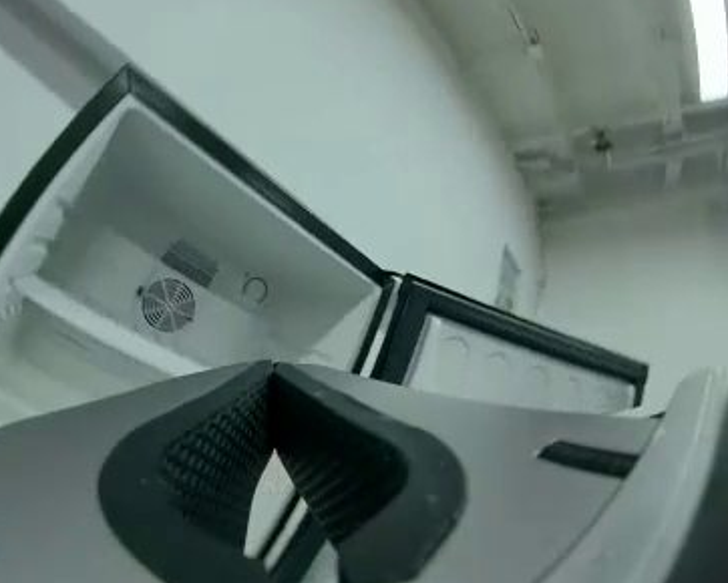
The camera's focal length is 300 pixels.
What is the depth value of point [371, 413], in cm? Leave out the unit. 8.1
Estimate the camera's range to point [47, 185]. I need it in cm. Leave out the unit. 13.7
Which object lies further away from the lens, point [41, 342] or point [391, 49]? point [391, 49]
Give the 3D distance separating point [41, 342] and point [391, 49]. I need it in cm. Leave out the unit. 158.4
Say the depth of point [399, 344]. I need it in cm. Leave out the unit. 36.1
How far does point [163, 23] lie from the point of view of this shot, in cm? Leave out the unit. 45.8
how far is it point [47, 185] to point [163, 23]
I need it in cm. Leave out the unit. 73.7
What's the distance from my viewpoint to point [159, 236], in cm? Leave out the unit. 36.6
